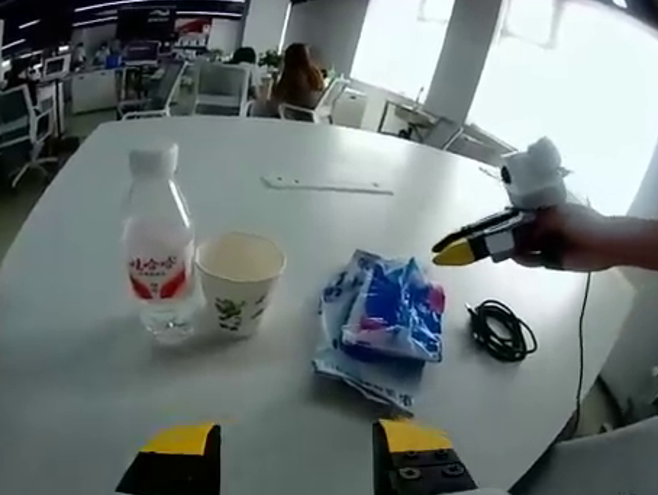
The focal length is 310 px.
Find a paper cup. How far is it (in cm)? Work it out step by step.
Position in the image: (241, 266)
Edges: (213, 321), (251, 234)
Size in the image = √((251 - 213)² + (321 - 234)²) = 95 px
Real size ≈ 8.4 cm
Depth = focal length × real size / size in the image = 310 × 8.4 / 95 = 27.4 cm
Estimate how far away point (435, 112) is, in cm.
255.5
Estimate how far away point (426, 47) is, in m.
2.483
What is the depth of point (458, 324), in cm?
35.7
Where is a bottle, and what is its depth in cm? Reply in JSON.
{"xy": [158, 222], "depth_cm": 18.1}
